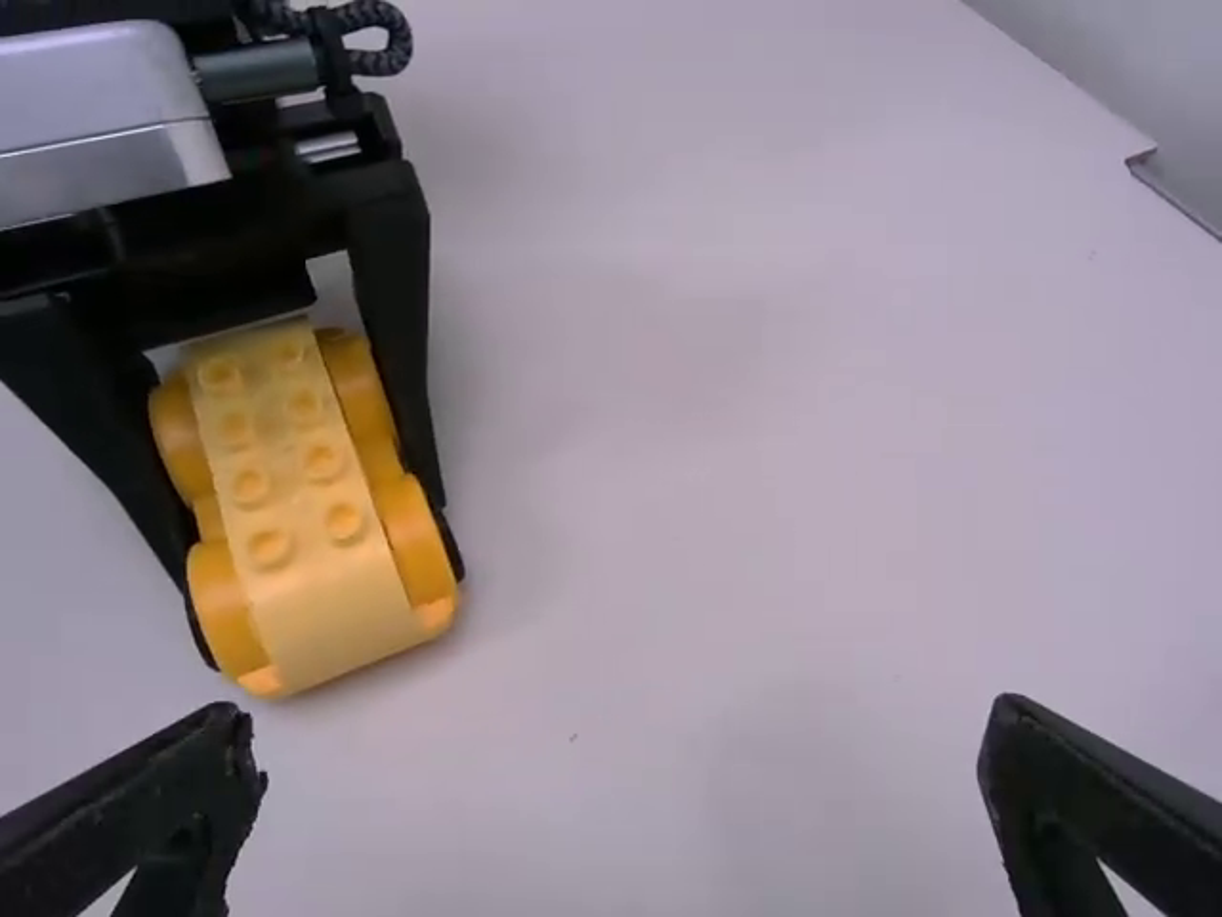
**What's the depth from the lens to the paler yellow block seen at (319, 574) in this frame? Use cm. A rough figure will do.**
16 centimeters

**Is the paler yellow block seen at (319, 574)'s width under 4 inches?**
Yes

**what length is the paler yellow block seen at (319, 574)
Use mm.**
90 millimeters

